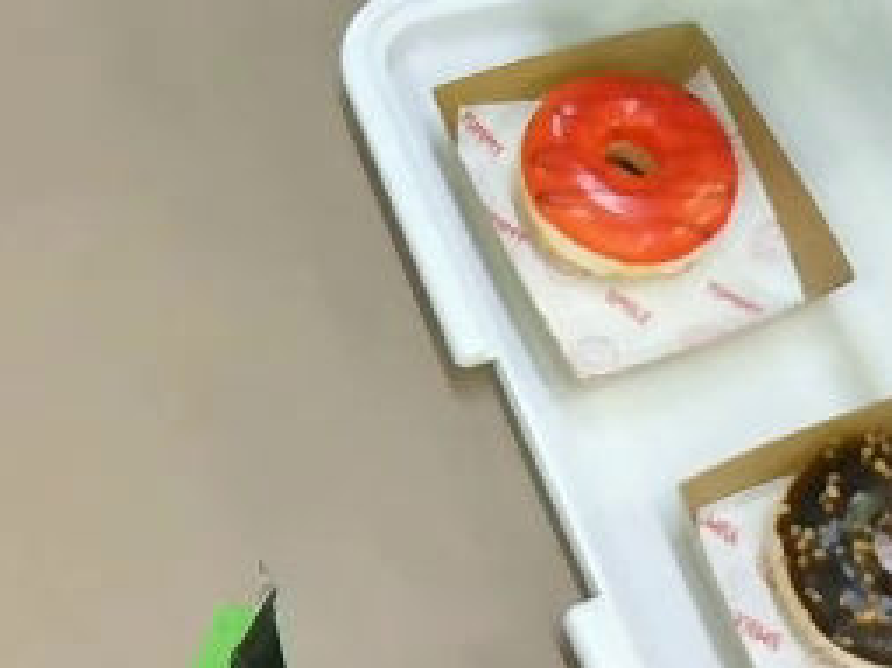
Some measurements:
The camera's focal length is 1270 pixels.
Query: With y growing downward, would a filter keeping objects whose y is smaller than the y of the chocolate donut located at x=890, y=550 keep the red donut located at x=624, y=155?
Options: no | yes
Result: yes
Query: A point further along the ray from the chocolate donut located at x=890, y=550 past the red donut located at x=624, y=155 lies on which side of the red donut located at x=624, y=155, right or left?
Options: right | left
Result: left
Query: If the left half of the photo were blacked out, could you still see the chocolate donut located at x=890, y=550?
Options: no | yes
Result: yes
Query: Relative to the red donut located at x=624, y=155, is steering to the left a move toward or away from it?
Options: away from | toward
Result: away from
